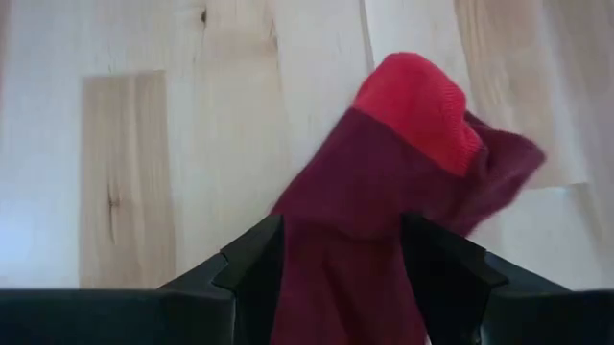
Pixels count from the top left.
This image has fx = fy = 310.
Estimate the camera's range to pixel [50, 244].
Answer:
approximately 126 mm
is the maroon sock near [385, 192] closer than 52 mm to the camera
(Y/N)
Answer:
N
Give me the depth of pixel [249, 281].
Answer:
approximately 68 mm
